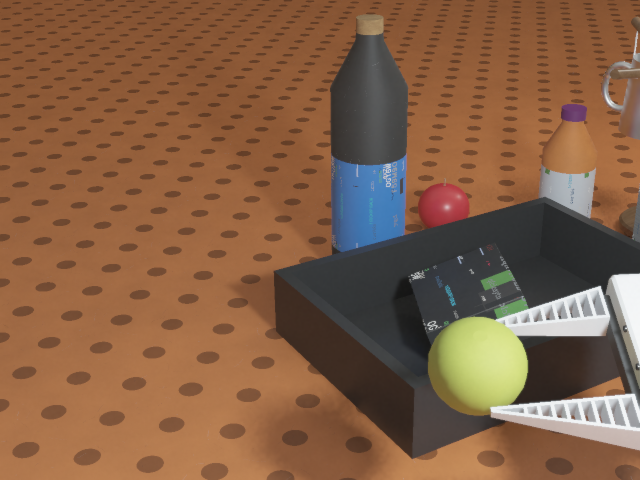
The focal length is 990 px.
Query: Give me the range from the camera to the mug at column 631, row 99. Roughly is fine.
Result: Approximately 133 centimetres
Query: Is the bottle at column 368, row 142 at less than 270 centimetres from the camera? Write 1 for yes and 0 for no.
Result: 1
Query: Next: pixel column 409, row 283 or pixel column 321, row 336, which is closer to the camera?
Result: Pixel column 321, row 336
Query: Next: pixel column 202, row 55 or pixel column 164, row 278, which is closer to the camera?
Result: Pixel column 164, row 278
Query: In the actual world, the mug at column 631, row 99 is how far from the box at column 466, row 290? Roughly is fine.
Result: Approximately 47 centimetres
